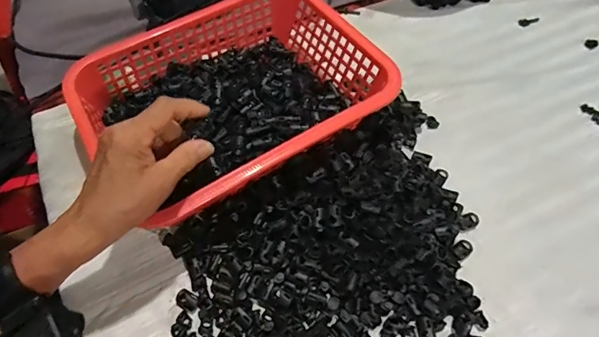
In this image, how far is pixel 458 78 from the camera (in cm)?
56.2

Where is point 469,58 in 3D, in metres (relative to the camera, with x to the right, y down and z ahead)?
(0.215, -0.144, 0.585)

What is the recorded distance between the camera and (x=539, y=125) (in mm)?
529

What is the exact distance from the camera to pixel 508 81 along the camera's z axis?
22.34 inches

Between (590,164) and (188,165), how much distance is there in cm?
43.2

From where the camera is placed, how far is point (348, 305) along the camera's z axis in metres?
0.39

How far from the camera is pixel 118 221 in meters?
0.29

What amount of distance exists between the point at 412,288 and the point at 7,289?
32.7cm

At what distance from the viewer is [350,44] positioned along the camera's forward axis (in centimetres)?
46.6

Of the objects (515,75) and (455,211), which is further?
(515,75)

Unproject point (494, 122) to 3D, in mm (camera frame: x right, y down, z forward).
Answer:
(219, -54, 528)

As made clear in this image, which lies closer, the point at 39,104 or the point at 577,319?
the point at 577,319

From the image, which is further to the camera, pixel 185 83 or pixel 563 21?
pixel 563 21

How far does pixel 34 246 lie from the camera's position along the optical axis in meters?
0.29

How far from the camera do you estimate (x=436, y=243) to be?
419 mm

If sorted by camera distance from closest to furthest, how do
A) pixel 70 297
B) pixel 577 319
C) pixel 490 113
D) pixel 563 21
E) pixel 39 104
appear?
pixel 70 297, pixel 577 319, pixel 39 104, pixel 490 113, pixel 563 21

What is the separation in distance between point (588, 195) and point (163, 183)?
0.43 m

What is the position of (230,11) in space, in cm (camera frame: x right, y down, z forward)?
(-8.3, -18.5, 48.2)

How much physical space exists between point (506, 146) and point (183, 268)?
374 millimetres

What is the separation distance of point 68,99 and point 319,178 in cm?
26.5

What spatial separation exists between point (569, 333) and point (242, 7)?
1.457 ft

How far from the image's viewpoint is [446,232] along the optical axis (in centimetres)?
43.1

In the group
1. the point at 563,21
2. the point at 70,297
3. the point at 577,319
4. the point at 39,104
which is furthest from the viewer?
the point at 563,21
